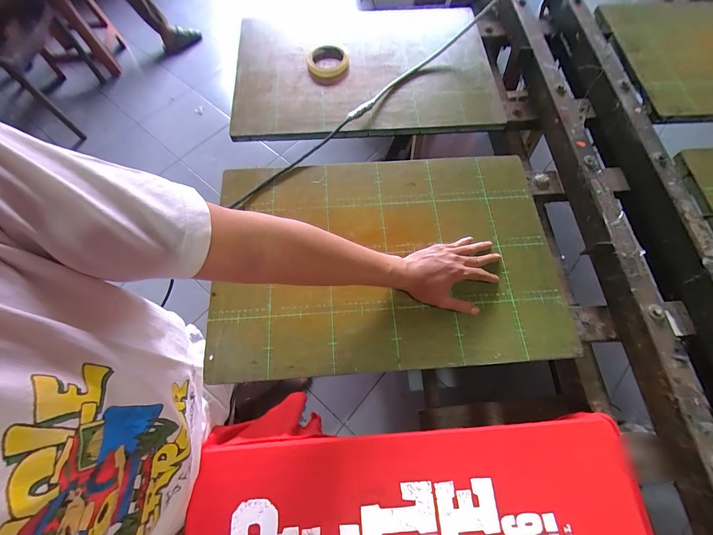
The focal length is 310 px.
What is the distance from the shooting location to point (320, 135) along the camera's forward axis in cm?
64.7

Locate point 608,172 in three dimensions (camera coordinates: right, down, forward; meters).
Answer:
(0.524, -0.198, 0.636)

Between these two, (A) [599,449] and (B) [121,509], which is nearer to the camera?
(B) [121,509]

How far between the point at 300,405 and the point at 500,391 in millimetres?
936

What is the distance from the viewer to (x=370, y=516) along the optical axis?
0.409m

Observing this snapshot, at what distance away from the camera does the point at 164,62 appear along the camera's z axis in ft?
6.257

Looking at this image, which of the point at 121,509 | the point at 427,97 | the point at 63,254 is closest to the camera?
the point at 63,254

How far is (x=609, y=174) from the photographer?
0.631 m

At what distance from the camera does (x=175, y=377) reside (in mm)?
335

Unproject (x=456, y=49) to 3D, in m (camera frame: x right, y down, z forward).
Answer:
(0.238, -0.519, 0.729)

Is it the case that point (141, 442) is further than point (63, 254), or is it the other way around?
point (141, 442)

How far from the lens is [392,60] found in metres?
0.742

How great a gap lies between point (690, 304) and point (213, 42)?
2.595 meters

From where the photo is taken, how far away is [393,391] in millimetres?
1352

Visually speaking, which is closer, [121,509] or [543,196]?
[121,509]

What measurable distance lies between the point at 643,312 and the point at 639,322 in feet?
0.056

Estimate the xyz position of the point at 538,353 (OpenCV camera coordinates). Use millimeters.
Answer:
(286, 135, 483)

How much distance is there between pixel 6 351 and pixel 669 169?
89.4cm

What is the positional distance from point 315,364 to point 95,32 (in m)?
2.330

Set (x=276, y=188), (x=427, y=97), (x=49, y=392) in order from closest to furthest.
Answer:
(x=49, y=392) < (x=276, y=188) < (x=427, y=97)

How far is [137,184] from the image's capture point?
0.787ft

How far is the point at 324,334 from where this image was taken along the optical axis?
49.1cm

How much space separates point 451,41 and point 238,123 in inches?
20.74
